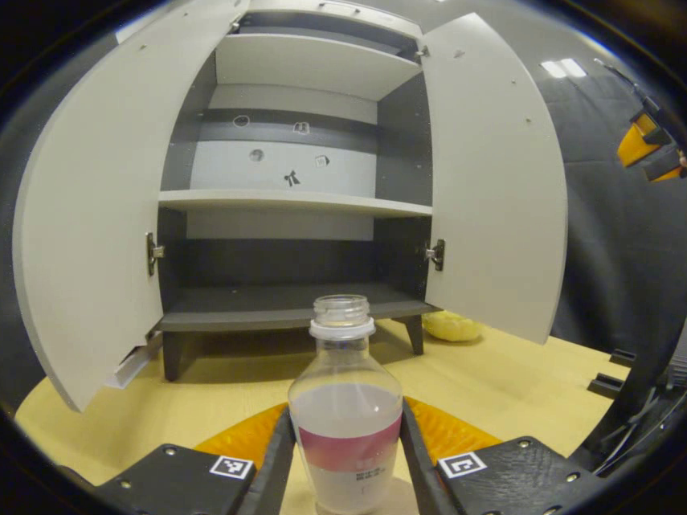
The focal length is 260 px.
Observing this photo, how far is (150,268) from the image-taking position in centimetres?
28.0

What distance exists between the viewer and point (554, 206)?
0.811 ft

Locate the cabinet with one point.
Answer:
(297, 206)

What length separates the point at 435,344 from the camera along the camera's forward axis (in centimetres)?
54.4

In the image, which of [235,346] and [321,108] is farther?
[321,108]

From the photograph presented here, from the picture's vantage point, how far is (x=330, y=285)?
24.03 inches

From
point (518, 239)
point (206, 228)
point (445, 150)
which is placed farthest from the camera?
point (206, 228)

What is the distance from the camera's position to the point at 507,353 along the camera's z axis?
0.474m

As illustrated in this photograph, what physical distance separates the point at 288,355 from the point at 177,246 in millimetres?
347

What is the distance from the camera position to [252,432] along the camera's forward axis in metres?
0.094

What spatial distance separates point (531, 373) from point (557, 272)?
12.08 inches

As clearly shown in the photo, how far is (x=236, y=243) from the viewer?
57.9cm

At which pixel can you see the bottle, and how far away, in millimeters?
(345, 431), 95 millimeters

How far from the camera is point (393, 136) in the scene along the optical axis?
64.0cm

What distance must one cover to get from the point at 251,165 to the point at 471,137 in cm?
52.3

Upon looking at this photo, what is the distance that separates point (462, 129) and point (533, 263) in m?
0.306

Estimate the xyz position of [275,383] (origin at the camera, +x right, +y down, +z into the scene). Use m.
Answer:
(-0.116, 0.241, 0.376)

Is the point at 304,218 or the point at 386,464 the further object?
the point at 304,218

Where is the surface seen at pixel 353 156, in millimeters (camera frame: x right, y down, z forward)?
(29, -337, 699)
